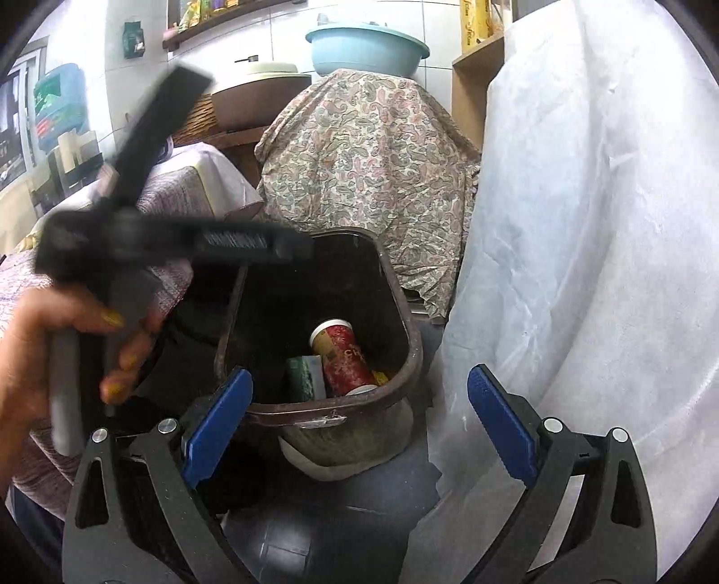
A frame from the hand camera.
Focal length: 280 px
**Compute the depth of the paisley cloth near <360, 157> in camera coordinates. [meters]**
about 0.588 m

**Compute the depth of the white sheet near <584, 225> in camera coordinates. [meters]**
about 0.155 m

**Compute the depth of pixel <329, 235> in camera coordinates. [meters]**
about 0.432 m

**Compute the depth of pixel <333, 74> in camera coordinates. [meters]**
about 0.483 m

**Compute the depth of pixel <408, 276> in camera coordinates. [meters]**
about 0.792 m

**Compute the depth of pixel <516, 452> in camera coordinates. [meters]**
about 0.066 m

